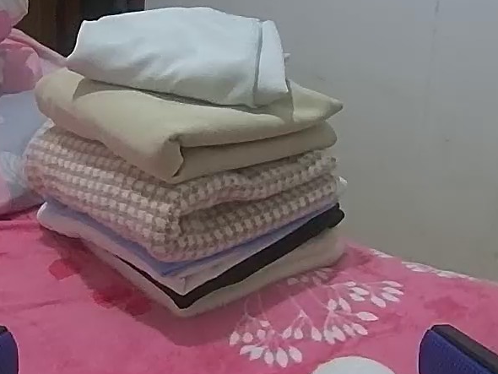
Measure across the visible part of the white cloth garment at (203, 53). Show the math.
Physical span ~ 19.5 cm
Endpoints: (79, 31), (284, 69)
Span in the image = sqrt((284 - 79)**2 + (69 - 31)**2) = 208 px
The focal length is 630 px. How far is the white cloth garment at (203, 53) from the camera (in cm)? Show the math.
Distance from the camera = focal length * physical span / span in the image = 630 * 19.5 / 208 = 59.1 cm
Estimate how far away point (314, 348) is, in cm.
54.4
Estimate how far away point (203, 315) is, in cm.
59.2
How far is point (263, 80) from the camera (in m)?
0.57
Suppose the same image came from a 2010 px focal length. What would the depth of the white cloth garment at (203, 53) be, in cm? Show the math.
Distance from the camera = focal length * physical span / span in the image = 2010 * 19.5 / 208 = 188.4 cm
